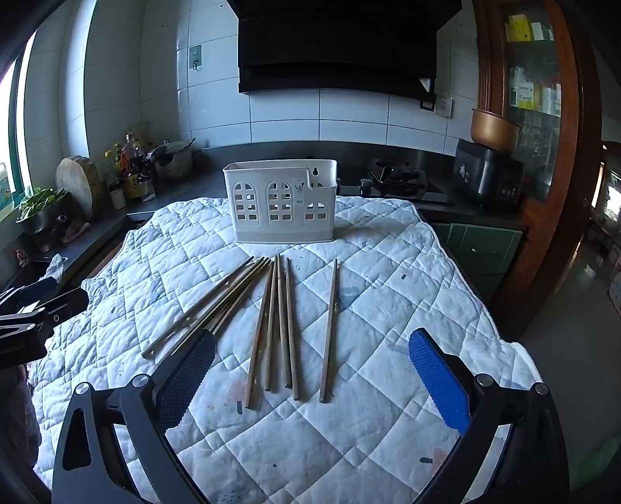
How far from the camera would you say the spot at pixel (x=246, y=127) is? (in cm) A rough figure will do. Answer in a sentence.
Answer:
In camera coordinates, the spot at pixel (x=246, y=127) has a depth of 100 cm.
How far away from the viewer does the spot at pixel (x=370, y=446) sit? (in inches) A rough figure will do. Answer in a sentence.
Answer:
Looking through the camera, the spot at pixel (x=370, y=446) is about 6 in away.
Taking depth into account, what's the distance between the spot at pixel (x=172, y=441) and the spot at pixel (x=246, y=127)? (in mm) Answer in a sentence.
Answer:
The straight-line distance between the spot at pixel (x=172, y=441) and the spot at pixel (x=246, y=127) is 1200 mm.
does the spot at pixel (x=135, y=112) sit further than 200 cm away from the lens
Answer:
No.
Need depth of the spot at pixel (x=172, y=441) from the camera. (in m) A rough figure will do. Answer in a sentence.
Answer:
The distance between the lens and the spot at pixel (x=172, y=441) is 0.15 m.
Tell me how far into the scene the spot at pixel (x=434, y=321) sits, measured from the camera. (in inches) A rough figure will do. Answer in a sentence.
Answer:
Looking through the camera, the spot at pixel (x=434, y=321) is about 11 in away.
